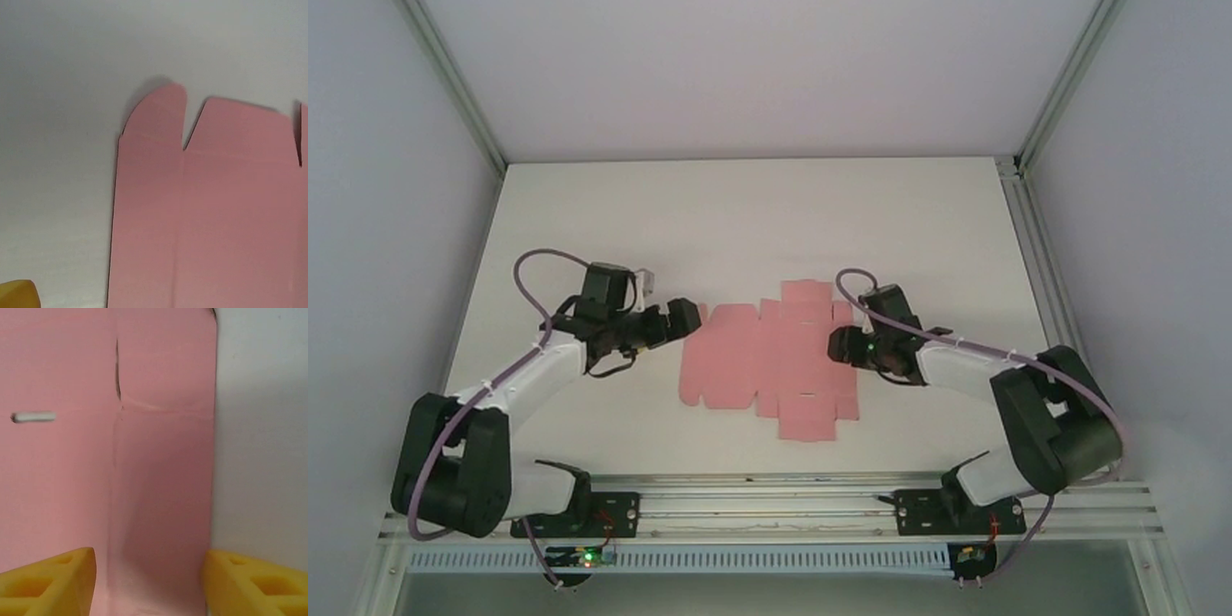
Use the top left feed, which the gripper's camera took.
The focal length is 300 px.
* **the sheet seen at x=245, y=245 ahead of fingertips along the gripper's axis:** 11 cm
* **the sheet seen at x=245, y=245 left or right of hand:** right
